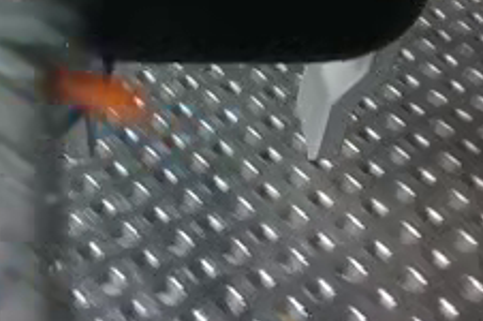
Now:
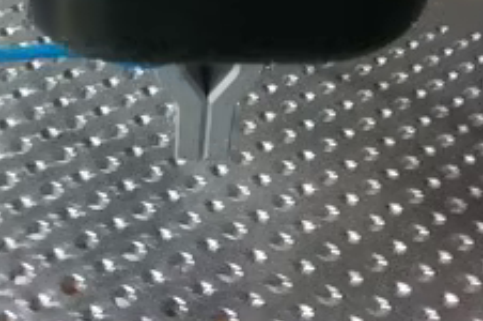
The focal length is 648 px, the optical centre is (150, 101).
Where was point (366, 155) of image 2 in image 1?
out of view
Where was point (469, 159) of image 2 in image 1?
out of view
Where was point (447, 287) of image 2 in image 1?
out of view
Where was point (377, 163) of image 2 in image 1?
out of view
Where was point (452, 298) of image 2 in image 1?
out of view
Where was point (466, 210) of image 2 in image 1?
out of view
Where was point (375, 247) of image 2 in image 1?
out of view
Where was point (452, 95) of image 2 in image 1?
out of view
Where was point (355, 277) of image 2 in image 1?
out of view
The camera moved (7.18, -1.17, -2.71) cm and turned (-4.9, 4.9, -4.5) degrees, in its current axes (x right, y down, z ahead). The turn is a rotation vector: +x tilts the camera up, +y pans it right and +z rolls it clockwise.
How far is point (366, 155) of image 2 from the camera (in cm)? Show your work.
In image 1: out of view, so can't triangulate
Depth by eye: about 31.7 cm
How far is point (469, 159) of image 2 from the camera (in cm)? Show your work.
In image 1: out of view, so can't triangulate
Depth by eye: about 32.3 cm
